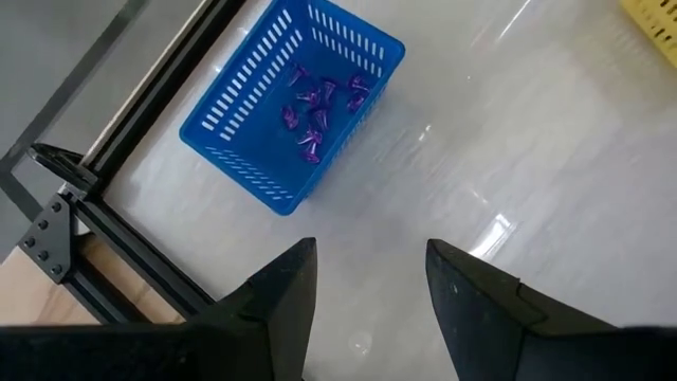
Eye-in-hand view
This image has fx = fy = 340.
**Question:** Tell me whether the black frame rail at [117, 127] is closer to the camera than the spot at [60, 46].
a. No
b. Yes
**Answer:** b.

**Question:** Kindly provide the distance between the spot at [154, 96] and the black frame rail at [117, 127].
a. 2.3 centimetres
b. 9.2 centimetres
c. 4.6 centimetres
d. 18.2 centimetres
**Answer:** c.

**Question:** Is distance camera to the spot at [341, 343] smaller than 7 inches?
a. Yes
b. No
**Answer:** b.

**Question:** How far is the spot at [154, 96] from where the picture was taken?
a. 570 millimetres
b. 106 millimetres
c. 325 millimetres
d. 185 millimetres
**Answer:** c.

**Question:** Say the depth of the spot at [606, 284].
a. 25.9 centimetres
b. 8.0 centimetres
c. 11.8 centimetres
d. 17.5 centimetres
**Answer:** a.

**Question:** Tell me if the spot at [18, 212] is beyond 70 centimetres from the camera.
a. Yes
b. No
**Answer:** a.

